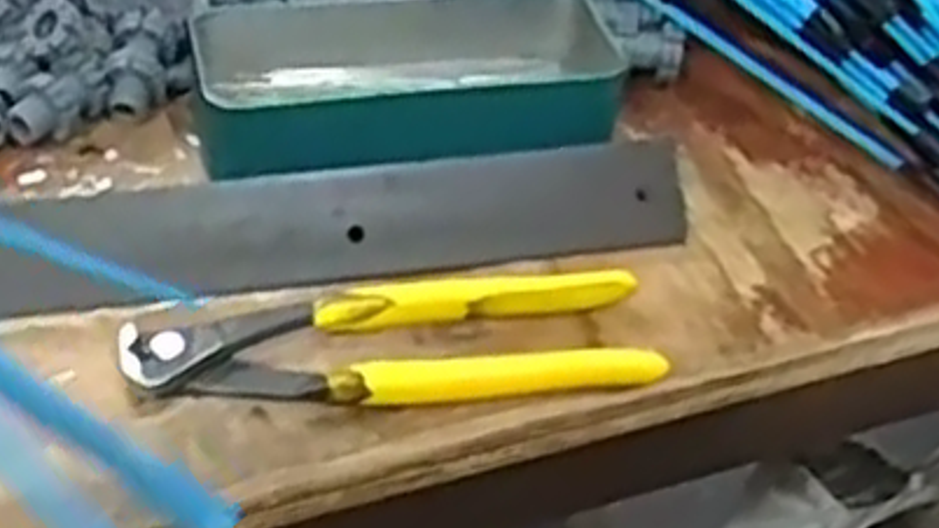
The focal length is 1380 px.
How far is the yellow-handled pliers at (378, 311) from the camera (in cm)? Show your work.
Opposite edges: (119, 373), (626, 300)
Actual size across the view ≈ 16.0 cm
Size in the image = √((626 − 119)² + (373 − 300)²) = 512 px
Distance from the camera = focal length × actual size / size in the image = 1380 × 16.0 / 512 = 43.1 cm
